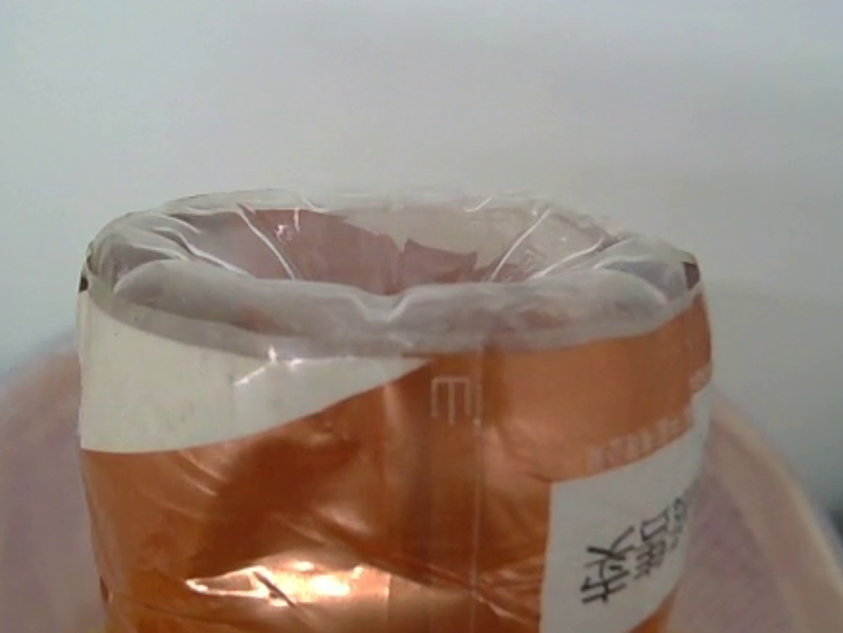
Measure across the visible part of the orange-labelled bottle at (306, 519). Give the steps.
Real size ≈ 5.3 cm
Edge pixels: (91, 519), (689, 519)
Size in the image = 689 − 91 = 598 px
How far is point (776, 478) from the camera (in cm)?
22.0
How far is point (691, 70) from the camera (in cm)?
35.7
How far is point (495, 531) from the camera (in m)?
0.057
